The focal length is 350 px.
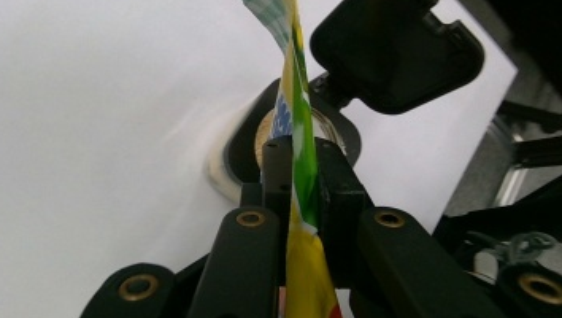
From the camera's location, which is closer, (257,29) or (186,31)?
(186,31)

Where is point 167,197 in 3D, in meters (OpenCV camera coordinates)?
(-0.085, 0.029, 0.253)

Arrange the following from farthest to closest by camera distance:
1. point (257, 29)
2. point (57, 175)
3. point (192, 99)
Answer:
point (257, 29) > point (192, 99) > point (57, 175)

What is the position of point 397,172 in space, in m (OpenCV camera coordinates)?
(0.112, 0.013, 0.337)

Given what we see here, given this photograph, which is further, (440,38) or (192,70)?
(192,70)

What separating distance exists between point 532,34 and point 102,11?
1367mm

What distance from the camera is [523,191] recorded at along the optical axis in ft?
4.58

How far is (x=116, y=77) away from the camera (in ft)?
0.81

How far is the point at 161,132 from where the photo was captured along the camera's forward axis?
256mm

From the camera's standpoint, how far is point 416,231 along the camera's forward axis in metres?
0.07

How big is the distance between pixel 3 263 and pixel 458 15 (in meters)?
0.47

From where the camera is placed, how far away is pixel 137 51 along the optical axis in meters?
0.26

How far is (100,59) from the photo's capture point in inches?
9.63

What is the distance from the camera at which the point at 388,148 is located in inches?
13.21

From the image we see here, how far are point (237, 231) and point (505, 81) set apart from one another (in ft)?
1.44

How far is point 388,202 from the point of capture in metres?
0.33

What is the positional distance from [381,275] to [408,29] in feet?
0.45

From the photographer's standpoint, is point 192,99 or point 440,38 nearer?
point 440,38

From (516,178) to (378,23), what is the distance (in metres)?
1.51

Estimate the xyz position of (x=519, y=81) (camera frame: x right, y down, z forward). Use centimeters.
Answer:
(94.8, -30.6, 140.9)

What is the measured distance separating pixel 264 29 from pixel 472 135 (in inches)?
9.80

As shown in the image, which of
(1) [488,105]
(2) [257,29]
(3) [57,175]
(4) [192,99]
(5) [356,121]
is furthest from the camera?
(1) [488,105]

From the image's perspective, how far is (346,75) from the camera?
20.7cm
